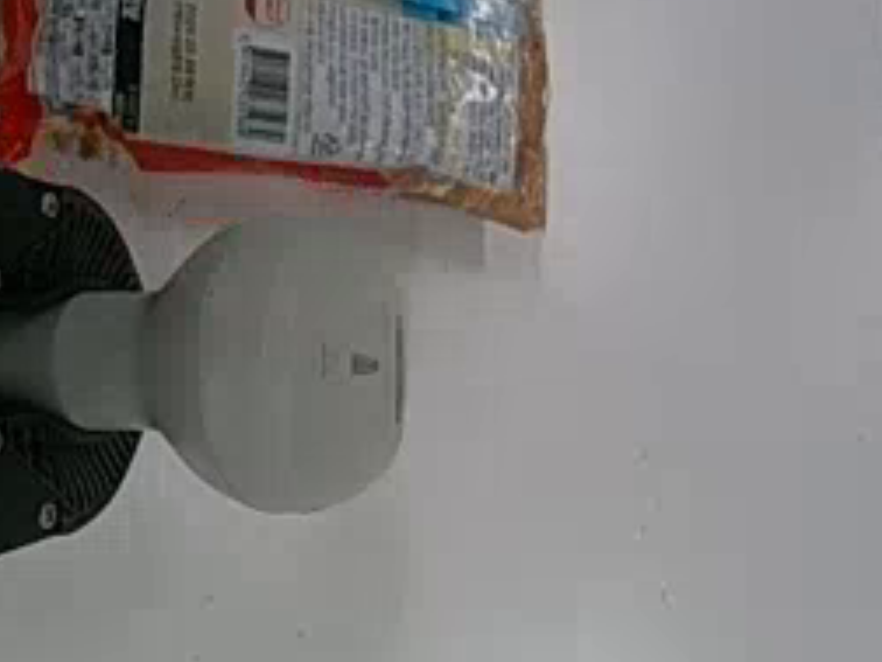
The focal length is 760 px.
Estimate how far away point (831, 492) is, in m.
0.380
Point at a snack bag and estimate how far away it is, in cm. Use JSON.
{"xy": [327, 61], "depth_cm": 26.8}
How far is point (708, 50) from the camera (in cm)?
41.0
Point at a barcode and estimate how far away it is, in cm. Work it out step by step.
Position in the image: (260, 61)
Edge pixels: (262, 141), (267, 50)
Span in pixels = √((267 - 262)² + (141 - 50)²) = 91 px
Physical span ≈ 3.1 cm
Distance from the camera = focal length · physical span / span in pixels = 760 · 3.1 / 91 = 25.9 cm
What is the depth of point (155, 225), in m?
0.279
